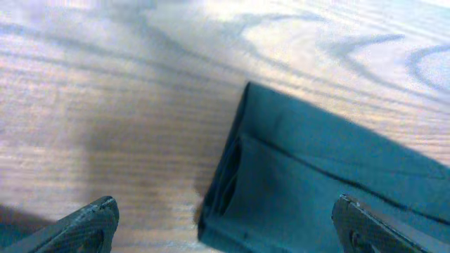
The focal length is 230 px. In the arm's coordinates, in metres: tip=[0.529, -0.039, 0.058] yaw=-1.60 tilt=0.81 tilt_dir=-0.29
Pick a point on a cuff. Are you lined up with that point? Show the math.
Cuff: pixel (295, 183)
Where the gripper would land if it went straight down: (199, 205)
Offset right in the image ~ 0.073 m
Offset up in the image ~ 0.017 m
Image right, in the arm's axes = (cos(yaw), sin(yaw)) = (cos(-1.60), sin(-1.60)) = (-0.029, -1.000)
Image up, in the arm's axes = (-sin(yaw), cos(yaw)) = (1.000, -0.029)
Move = offset right * image right + offset up * image up = 0.073 * (-0.029, -1.000) + 0.017 * (1.000, -0.029) = (0.015, -0.073) m
New position = tip + move = (0.529, -0.039) + (0.015, -0.073) = (0.544, -0.112) m
Length of the move = sqrt(0.015**2 + (-0.073)**2) = 0.075 m
Lined up (within 0.02 m)? 0.075 >= 0.02, so no
